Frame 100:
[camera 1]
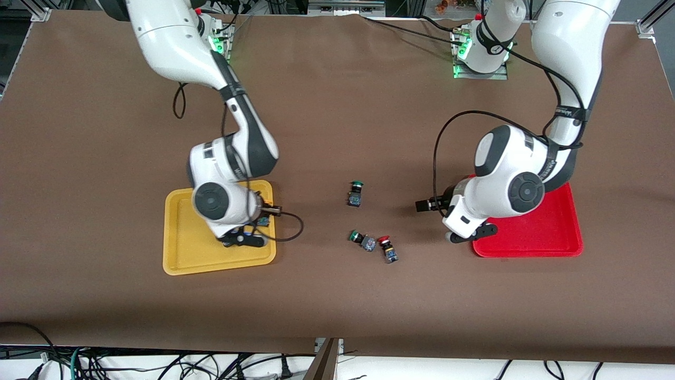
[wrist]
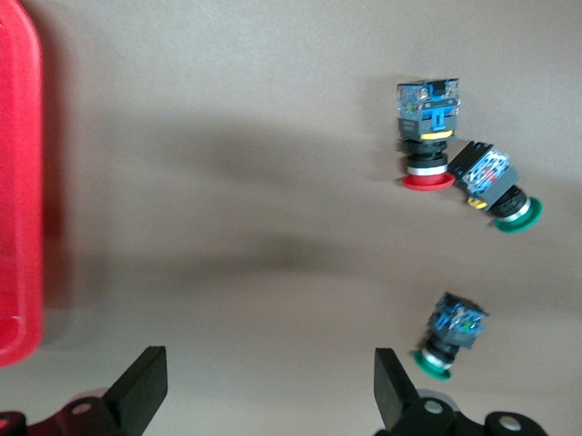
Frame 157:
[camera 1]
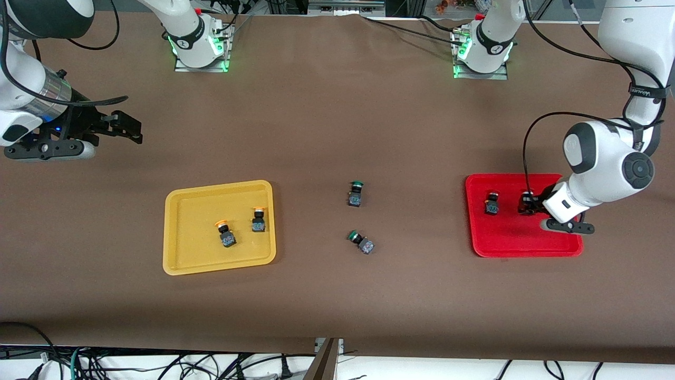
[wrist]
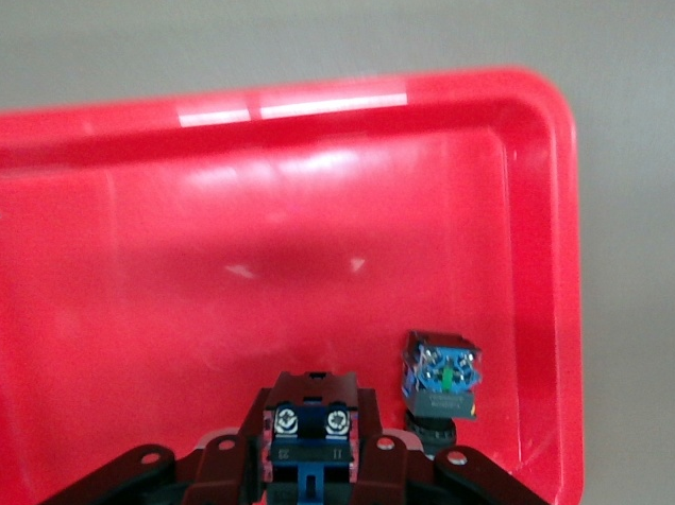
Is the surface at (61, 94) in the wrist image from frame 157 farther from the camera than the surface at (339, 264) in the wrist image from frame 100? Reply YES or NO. NO
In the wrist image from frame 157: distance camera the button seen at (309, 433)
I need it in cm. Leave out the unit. 12.0
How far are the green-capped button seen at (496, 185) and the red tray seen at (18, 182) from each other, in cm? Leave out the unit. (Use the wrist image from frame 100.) 33.7
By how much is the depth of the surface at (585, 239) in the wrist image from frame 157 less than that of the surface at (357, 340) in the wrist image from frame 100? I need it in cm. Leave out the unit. 10.5
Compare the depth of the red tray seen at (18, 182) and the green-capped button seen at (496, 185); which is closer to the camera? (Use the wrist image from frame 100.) red tray
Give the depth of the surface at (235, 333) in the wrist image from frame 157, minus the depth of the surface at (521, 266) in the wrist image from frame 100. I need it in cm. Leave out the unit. -11.9
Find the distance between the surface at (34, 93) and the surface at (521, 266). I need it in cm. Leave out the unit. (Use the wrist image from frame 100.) 42.0
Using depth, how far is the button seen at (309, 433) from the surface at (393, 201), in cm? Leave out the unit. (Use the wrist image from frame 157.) 13.9
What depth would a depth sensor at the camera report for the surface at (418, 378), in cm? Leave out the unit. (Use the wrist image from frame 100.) 37.9
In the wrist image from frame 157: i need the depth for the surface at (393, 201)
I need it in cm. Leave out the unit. 22.6
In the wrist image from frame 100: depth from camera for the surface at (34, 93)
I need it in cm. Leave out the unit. 20.3
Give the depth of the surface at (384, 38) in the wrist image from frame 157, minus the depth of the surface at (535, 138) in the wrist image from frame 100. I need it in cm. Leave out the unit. -8.3
